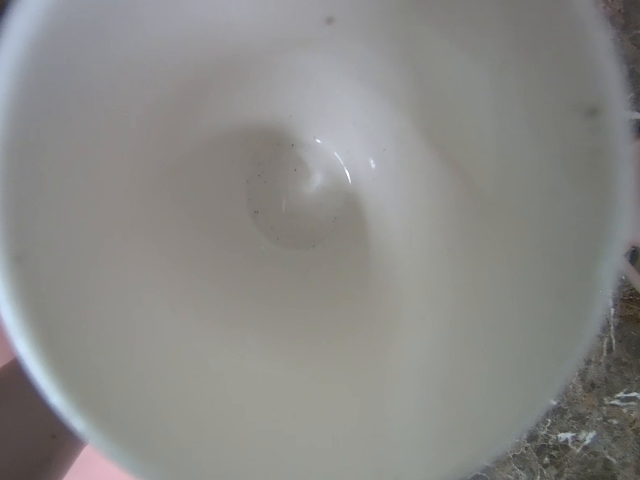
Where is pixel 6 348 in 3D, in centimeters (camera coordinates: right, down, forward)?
(-22.3, 7.2, 17.2)

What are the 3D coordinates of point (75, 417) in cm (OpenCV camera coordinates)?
(-3.3, 2.2, 3.3)

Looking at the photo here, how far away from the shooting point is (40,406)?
14.3cm

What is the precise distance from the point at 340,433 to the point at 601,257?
5.0 cm

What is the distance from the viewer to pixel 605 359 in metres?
0.292

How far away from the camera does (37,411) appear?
0.141 meters

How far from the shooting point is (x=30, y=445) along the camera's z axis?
13.0 cm

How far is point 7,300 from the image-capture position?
0.031 m

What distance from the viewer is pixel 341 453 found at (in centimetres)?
6.1

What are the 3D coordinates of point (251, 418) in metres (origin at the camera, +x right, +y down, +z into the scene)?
(-0.012, 0.029, 0.046)

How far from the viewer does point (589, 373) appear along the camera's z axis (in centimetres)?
29.1

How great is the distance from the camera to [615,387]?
0.301 m

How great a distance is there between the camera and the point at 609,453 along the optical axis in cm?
31.1
